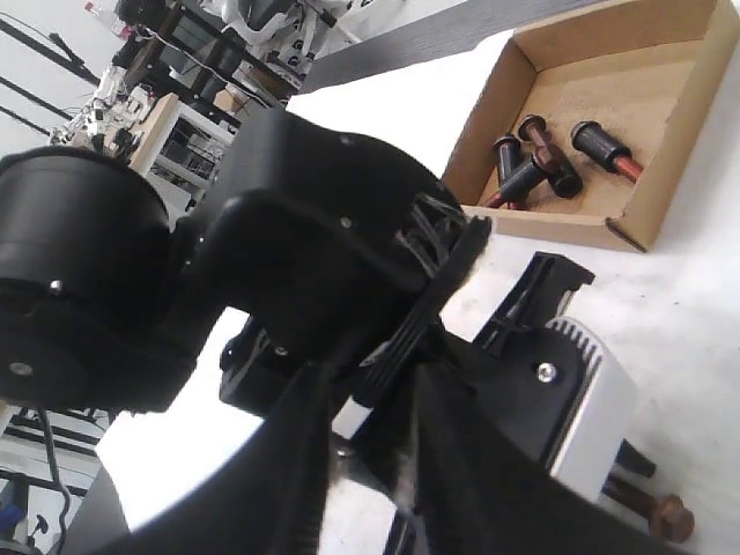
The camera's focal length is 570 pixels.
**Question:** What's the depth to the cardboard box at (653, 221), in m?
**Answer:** Approximately 0.304 m.

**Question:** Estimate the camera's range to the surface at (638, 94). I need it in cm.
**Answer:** Approximately 36.3 cm.

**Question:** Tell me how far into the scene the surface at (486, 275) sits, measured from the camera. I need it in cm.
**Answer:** Approximately 39.3 cm.

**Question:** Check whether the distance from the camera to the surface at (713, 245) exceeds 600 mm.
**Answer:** Nope.

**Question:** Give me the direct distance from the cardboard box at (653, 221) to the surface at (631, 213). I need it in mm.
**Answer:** Approximately 25 mm.

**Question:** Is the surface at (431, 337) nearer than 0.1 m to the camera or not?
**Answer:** Nope.

